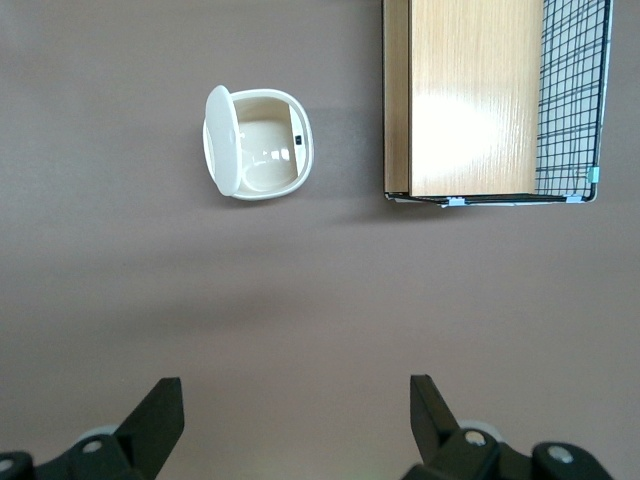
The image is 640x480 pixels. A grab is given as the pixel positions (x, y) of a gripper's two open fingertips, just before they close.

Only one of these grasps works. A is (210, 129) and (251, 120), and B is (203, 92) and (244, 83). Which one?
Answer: A

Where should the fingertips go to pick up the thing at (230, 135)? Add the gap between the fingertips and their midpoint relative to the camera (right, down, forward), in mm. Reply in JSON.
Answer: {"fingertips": [[201, 149], [258, 139]], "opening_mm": 63, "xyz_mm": [-104, -106, 422]}

